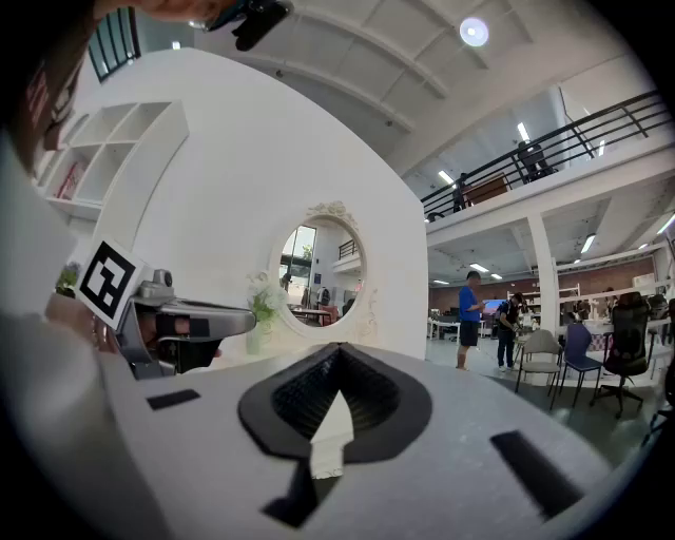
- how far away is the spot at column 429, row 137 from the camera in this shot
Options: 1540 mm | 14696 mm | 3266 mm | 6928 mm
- 3266 mm
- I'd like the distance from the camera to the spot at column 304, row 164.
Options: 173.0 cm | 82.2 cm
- 82.2 cm
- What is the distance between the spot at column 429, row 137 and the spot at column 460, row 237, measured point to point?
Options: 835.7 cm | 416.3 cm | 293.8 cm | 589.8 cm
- 293.8 cm
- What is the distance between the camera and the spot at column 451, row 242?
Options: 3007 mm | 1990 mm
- 3007 mm
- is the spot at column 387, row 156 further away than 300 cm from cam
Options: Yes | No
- Yes
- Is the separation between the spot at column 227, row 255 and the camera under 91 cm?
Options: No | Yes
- Yes
